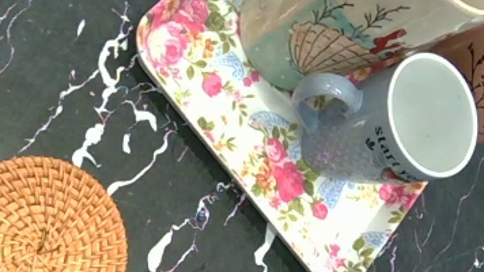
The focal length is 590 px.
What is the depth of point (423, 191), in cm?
41.7
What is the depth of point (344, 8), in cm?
29.3
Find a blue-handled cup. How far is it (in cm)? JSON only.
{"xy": [389, 132], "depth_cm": 30.5}
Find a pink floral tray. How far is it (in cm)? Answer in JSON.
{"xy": [333, 216], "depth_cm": 39.5}
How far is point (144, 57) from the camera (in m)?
0.33
